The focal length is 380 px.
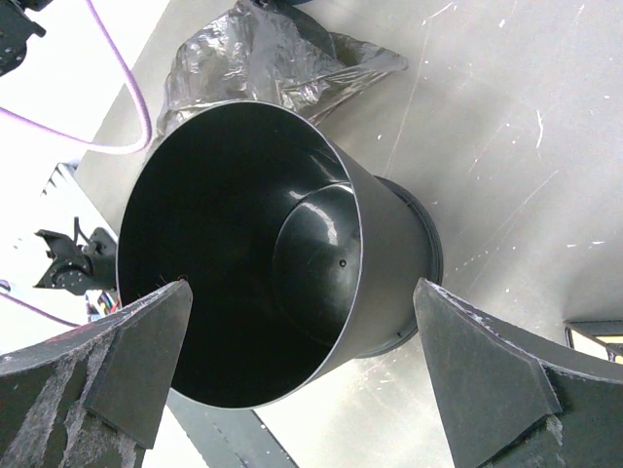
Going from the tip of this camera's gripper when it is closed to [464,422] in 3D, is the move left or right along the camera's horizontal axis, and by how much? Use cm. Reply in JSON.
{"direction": "right", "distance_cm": 4.6}

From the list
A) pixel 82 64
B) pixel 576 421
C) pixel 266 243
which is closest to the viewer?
pixel 576 421

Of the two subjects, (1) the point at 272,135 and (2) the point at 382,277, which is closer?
(2) the point at 382,277

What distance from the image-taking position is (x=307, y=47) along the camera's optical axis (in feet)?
1.384

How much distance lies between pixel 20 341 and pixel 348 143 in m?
0.806

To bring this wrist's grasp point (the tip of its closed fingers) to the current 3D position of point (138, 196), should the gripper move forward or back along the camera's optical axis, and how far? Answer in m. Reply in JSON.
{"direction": "forward", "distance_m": 0.169}

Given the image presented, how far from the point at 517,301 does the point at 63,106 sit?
842 millimetres

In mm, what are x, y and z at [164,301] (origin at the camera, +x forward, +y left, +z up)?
(121, 47, -21)

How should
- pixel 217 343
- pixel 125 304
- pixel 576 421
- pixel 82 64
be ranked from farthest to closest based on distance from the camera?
pixel 82 64, pixel 217 343, pixel 125 304, pixel 576 421

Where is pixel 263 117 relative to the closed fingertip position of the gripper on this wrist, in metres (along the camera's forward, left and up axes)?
(0.144, 0.033, 0.112)

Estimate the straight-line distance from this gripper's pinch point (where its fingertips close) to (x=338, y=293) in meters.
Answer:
0.335

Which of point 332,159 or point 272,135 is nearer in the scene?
point 272,135

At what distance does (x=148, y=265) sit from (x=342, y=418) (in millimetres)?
307

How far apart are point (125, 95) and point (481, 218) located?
26.81 inches

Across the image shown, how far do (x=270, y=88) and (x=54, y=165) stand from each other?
0.621m

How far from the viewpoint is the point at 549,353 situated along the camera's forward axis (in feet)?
0.266

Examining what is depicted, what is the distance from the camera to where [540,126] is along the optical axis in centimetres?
41.1

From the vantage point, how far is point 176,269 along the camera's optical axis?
0.368m

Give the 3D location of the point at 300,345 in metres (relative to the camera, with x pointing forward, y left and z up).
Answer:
(0.448, 0.013, -0.127)

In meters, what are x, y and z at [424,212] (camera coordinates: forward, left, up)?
(0.453, -0.135, 0.030)

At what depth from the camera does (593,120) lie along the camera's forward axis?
390 mm

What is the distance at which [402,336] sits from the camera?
44.3cm

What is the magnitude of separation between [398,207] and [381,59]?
15.5cm

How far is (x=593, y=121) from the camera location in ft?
1.281

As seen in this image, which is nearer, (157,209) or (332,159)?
(157,209)

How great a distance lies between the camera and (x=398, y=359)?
455 mm

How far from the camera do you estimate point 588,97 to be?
1.293 ft
